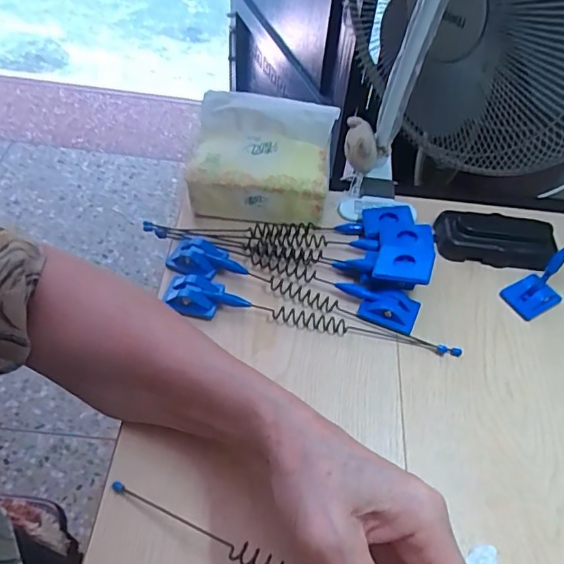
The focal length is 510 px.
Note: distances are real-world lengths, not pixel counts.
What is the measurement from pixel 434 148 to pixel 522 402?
0.51 meters

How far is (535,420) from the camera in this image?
35.7 cm

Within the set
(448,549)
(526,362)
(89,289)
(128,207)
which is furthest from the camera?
(128,207)

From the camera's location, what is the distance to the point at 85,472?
101.3cm

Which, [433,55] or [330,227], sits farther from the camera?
[433,55]

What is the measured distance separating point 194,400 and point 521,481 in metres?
0.23

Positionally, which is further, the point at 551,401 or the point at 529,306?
the point at 529,306

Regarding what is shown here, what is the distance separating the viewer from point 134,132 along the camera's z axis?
5.629ft

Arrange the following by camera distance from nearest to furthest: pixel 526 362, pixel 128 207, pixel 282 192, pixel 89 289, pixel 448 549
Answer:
pixel 448 549
pixel 89 289
pixel 526 362
pixel 282 192
pixel 128 207

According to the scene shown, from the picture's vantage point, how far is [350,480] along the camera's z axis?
23.7 centimetres

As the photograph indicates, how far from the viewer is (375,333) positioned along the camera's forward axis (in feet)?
1.30

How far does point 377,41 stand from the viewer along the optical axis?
29.36 inches

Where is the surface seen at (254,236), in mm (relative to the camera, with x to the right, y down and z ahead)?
(-23, -38, 454)

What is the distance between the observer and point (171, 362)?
29.6 centimetres

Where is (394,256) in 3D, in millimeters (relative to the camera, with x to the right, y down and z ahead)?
(92, -19, 412)

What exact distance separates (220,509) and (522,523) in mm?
194

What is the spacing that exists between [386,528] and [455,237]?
29.3 centimetres

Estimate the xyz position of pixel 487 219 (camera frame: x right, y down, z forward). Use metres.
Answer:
(0.186, -0.055, 0.460)

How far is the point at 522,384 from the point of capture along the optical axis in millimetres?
378

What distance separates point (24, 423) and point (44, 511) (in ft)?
1.90

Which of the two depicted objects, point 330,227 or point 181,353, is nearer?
point 181,353

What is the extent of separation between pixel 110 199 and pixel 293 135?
47.26 inches

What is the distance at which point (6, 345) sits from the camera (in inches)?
12.92
